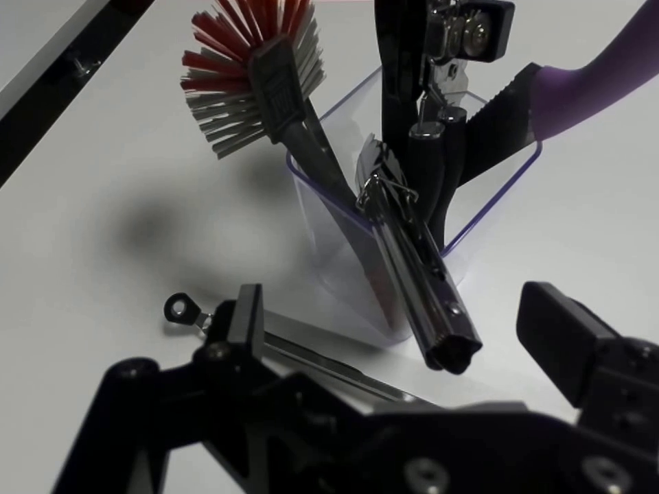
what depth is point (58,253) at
roughly 0.428 meters
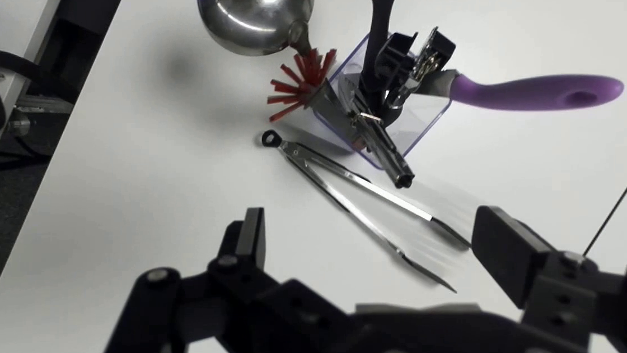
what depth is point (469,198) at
roughly 0.565 meters
